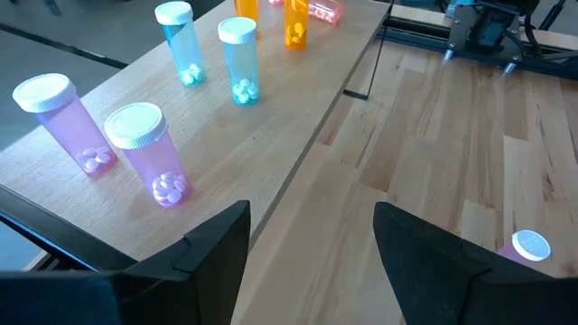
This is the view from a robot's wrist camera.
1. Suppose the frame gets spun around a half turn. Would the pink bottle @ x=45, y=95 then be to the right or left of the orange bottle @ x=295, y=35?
right
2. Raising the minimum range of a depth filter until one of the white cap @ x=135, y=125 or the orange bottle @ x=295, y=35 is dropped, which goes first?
the white cap
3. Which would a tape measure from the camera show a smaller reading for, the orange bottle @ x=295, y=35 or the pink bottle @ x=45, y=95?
the pink bottle
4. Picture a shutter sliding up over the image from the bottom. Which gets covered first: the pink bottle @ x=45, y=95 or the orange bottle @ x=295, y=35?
the pink bottle
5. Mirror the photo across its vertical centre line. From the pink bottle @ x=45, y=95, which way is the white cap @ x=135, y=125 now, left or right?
left
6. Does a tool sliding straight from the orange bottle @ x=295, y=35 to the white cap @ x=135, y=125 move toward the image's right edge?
no
